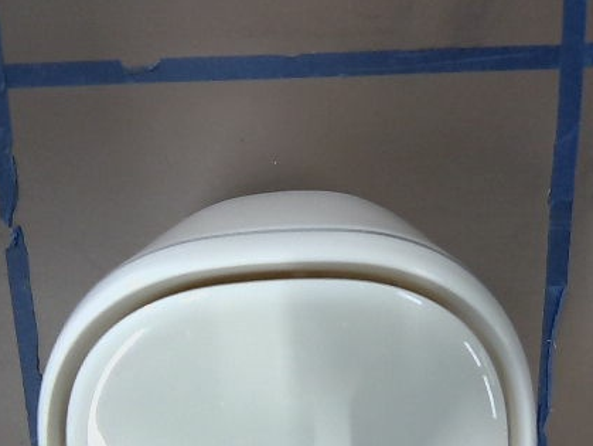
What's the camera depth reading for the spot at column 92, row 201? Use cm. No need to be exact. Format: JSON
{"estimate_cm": 29}
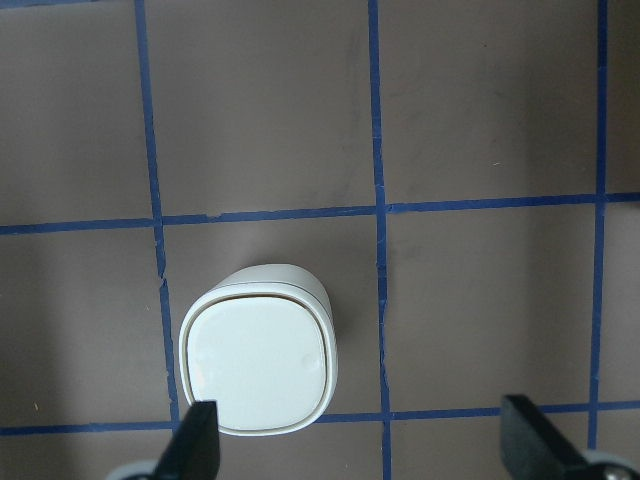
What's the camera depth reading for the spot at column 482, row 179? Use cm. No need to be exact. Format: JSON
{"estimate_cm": 49}
